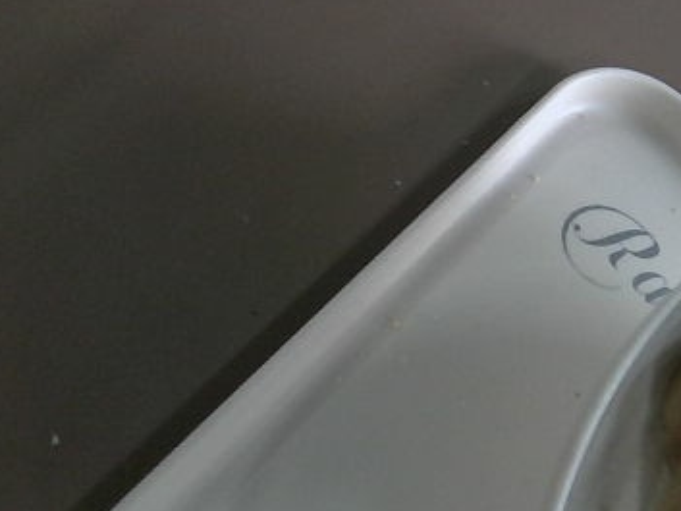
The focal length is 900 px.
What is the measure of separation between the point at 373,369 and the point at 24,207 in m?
0.087

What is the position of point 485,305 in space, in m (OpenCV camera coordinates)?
(0.038, 0.013, 0.231)

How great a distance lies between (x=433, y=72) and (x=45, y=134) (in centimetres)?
10.3

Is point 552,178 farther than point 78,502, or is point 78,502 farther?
point 552,178

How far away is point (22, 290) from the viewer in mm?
204

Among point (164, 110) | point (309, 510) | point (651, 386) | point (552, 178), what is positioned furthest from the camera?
point (552, 178)

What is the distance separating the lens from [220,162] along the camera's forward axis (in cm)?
22.5

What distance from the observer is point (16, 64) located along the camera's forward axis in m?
0.219

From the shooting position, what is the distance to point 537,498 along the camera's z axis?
0.220 metres

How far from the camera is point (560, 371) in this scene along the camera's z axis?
0.761 ft

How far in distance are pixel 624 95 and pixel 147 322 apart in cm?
15.0

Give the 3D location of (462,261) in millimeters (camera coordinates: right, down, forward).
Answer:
(32, 2, 233)

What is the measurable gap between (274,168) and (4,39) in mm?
69

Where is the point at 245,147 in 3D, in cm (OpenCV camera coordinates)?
(-2.3, -2.7, 22.8)

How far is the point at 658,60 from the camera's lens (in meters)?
0.277

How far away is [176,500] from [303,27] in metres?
0.125

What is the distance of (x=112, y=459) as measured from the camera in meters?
0.198

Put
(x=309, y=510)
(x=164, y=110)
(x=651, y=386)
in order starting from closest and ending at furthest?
(x=651, y=386) → (x=309, y=510) → (x=164, y=110)

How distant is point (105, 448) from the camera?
0.198 m

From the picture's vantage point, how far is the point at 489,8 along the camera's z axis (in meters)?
0.263

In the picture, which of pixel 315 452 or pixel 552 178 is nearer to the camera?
pixel 315 452

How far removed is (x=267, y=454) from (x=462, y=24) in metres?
0.135

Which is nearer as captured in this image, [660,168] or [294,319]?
[294,319]
